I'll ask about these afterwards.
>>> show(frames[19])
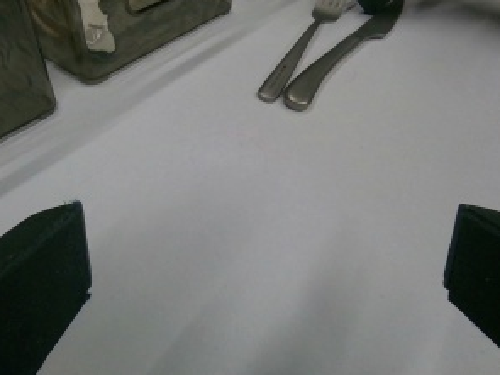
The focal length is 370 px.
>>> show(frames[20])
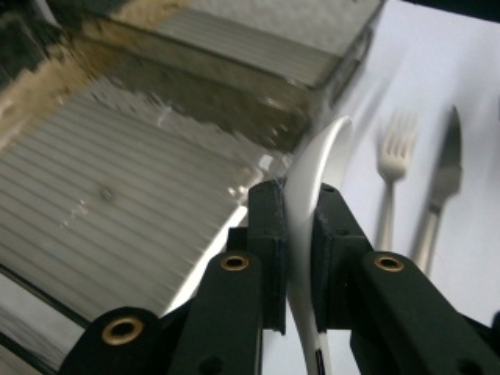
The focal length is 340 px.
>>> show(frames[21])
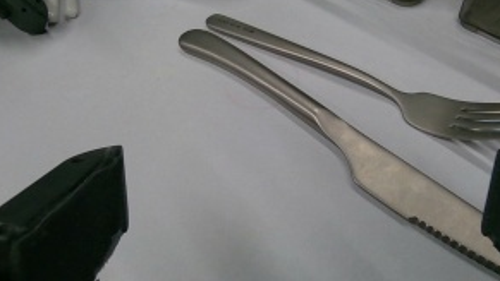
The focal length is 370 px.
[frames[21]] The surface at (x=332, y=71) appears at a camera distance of 0.191 meters.
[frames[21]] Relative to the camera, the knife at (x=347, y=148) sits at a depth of 0.163 meters.
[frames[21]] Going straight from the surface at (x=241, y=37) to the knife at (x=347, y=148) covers 0.097 meters.
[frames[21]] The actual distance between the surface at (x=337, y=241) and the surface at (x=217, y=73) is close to 0.113 meters.
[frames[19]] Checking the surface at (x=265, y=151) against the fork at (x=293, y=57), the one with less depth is the surface at (x=265, y=151).
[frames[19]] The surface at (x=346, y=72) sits 0.268 meters from the camera.
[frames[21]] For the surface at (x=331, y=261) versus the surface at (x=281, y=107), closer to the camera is the surface at (x=331, y=261).
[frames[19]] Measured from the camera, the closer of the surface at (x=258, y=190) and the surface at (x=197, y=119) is the surface at (x=258, y=190).
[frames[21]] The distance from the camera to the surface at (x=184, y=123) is 0.190 meters.
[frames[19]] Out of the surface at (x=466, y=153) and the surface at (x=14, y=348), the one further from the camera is the surface at (x=466, y=153).
